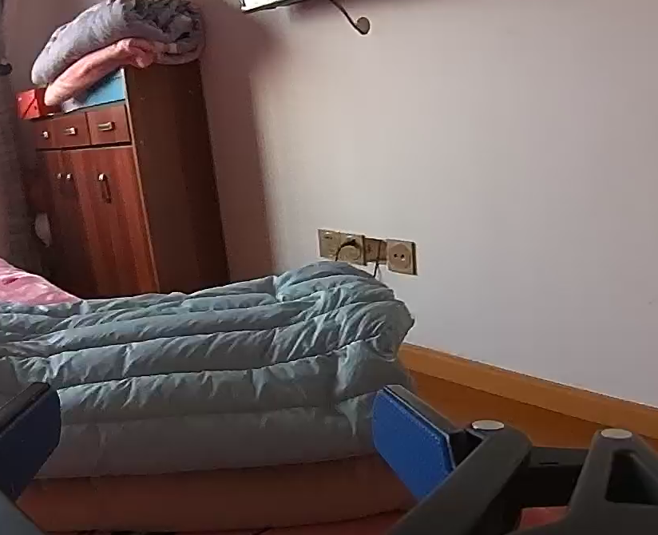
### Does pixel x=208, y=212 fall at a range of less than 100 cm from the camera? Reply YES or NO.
NO

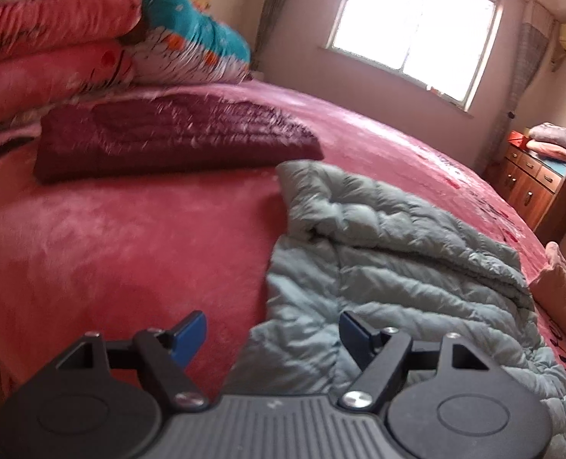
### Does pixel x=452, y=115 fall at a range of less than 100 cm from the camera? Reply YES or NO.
NO

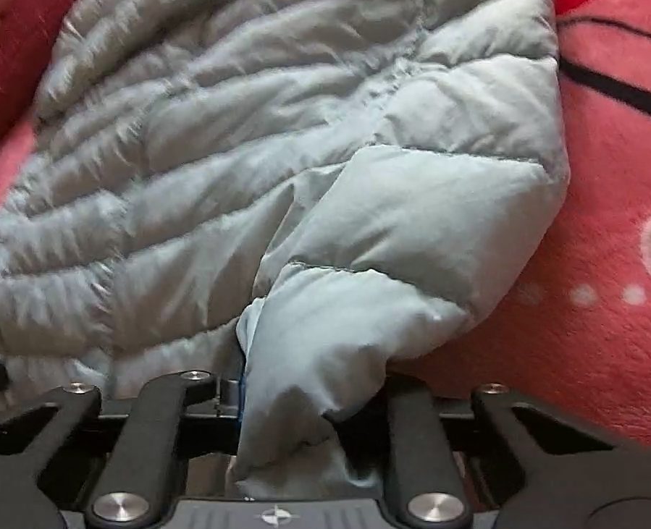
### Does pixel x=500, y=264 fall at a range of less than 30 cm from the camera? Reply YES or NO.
YES

